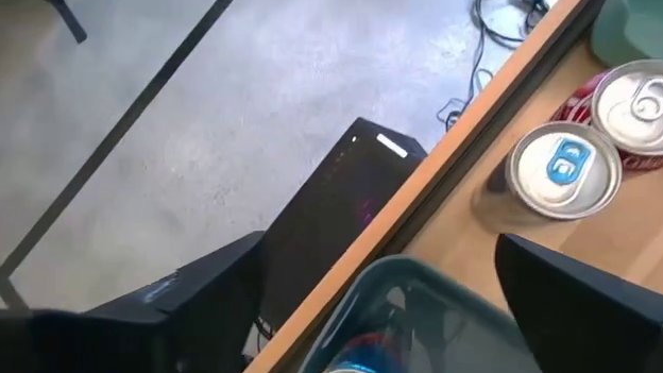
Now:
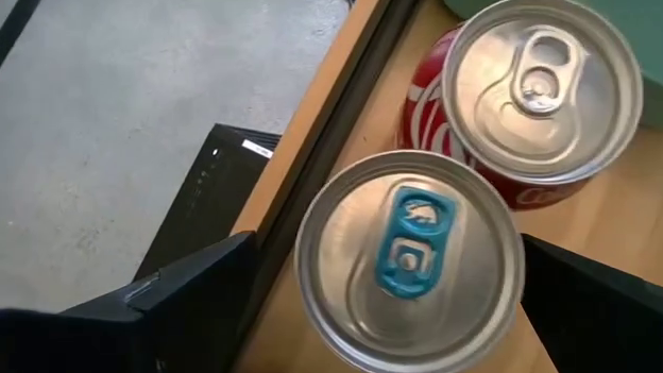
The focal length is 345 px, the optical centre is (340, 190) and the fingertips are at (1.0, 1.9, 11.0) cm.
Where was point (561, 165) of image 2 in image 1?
[653, 147]
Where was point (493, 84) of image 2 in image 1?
[621, 102]
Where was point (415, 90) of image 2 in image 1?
[573, 101]
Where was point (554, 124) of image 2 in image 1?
[652, 126]
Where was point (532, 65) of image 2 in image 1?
[646, 95]
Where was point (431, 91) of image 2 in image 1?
[584, 102]
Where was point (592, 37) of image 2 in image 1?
out of view
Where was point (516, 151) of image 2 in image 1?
[628, 136]
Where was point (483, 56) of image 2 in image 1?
[618, 88]
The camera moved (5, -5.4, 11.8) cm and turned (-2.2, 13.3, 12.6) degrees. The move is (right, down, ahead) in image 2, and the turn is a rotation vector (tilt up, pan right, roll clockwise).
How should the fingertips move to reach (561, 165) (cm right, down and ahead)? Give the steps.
In image 1: (653, 147)
Lens distortion: small
Corrected for the turn = (653, 147) rotated by (2.2, -13.3, -12.6) degrees = (518, 91)
Disparity in y = 91 - 165 = -74 px
Pixels from centre = 91 - 190 = -99 px
Depth = (focal length * move down - pixels from centre * move ahead) / disparity = (345 * (-5.4) - (-99) * 11.8) / (-74) = (-1863 - (-1168.2)) / (-74) = -694.8 / (-74) = 9.4 cm
Right of the camera = (x - centre x) * depth / focal length = (561 - 340) * 9.4 / 345 = 6.0 cm
Down from the camera = (y - centre y) * depth / focal length = (165 - 190) * 9.4 / 345 = -0.7 cm
Offset = (right, down, depth) - fingertips = (6.0, -0.7, 9.4) - (1.0, 1.9, 11.0) = (5.0, -2.6, -1.6) cm
Is that point where the fingertips would close? no
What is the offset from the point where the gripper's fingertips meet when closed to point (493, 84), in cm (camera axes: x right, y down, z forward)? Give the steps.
In image 1: (621, 102)
Lens distortion: small
Corrected for the turn = (621, 102) rotated by (2.2, -13.3, -12.6) degrees = (487, 56)
Disparity in y = 56 - 84 = -28 px
Pixels from centre = 56 - 190 = -134 px
Depth = (focal length * move down - pixels from centre * move ahead) / disparity = (345 * (-5.4) - (-134) * 11.8) / (-28) = (-1863 - (-1581.2)) / (-28) = -281.8 / (-28) = 10.1 cm
Right of the camera = (x - centre x) * depth / focal length = (493 - 340) * 10.1 / 345 = 4.5 cm
Down from the camera = (y - centre y) * depth / focal length = (84 - 190) * 10.1 / 345 = -3.1 cm
Offset = (right, down, depth) - fingertips = (4.5, -3.1, 10.1) - (1.0, 1.9, 11.0) = (3.5, -5.0, -0.9) cm
Is that point where the fingertips would close? no
